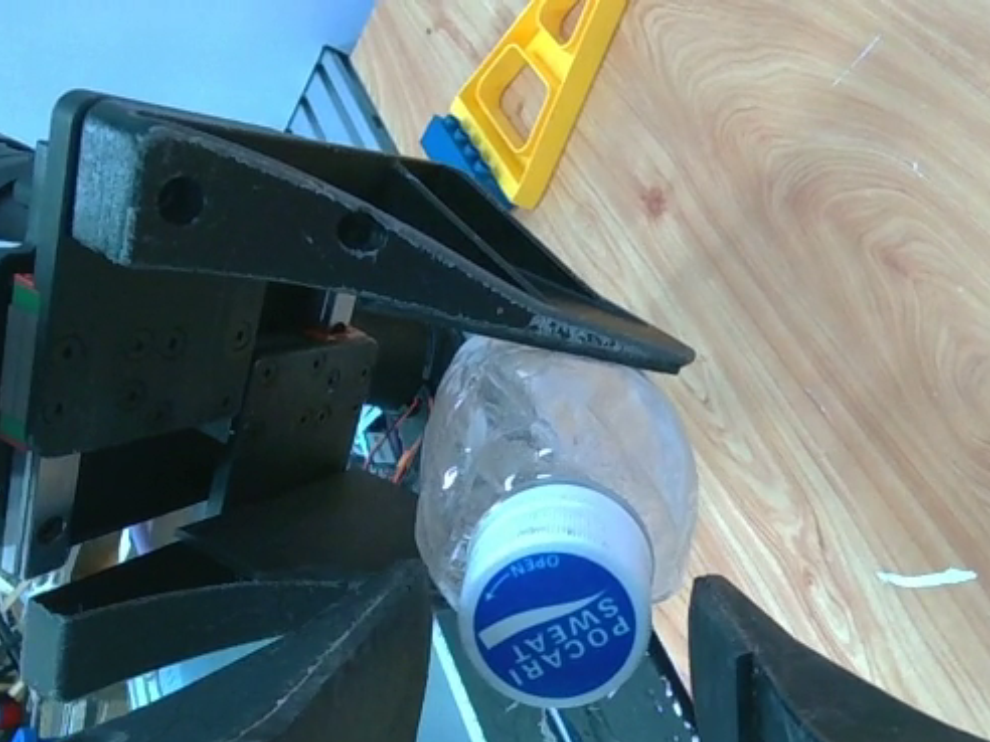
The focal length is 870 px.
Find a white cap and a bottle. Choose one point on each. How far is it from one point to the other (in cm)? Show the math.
White cap: pixel (554, 602), depth ≈ 13.0 cm
Bottle: pixel (554, 511), depth ≈ 13.7 cm
Offset across the image ≈ 1.3 cm
Depth offset = 13.7 - 13.0 = 0.7 cm
Straight-line distance = √(offset across the image² + depth offset²) = √(1.3² + 0.7²) = 1.5 cm
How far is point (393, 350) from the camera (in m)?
0.249
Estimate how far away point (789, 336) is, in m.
0.335
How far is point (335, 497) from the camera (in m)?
0.222
